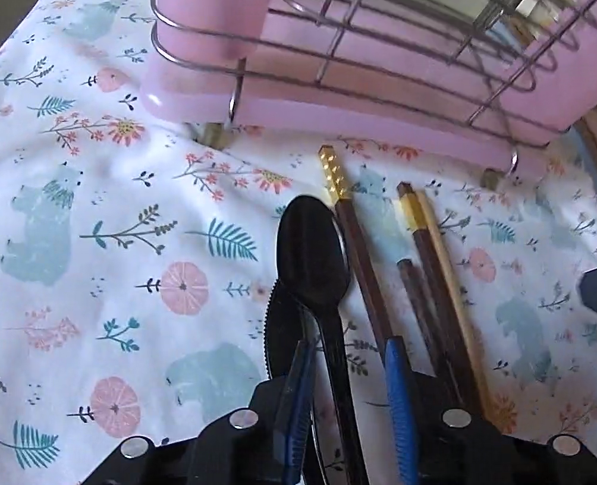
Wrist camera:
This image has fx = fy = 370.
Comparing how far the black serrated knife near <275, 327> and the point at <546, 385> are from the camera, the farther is the point at <546, 385>.
